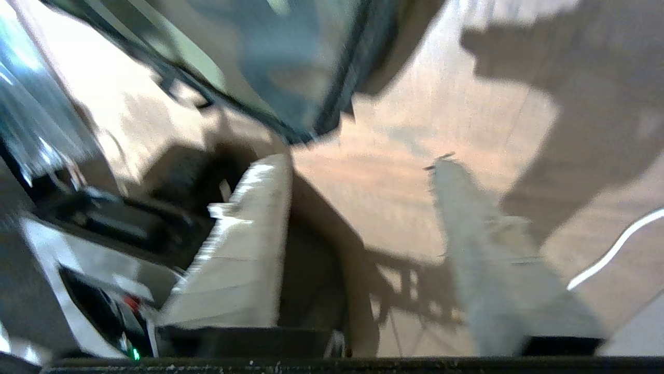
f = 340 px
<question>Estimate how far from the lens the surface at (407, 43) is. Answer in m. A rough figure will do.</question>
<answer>Somewhere near 0.39 m.</answer>
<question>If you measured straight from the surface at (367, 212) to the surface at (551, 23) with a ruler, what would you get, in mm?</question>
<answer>About 352 mm.</answer>
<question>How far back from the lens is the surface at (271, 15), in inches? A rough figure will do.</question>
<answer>Approximately 10 in.</answer>
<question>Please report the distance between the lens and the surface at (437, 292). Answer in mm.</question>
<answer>The surface at (437, 292) sits about 627 mm away.</answer>
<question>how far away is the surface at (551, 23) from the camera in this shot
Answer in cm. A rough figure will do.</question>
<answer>About 33 cm.</answer>
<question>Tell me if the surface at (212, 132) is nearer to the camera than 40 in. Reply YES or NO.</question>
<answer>YES.</answer>
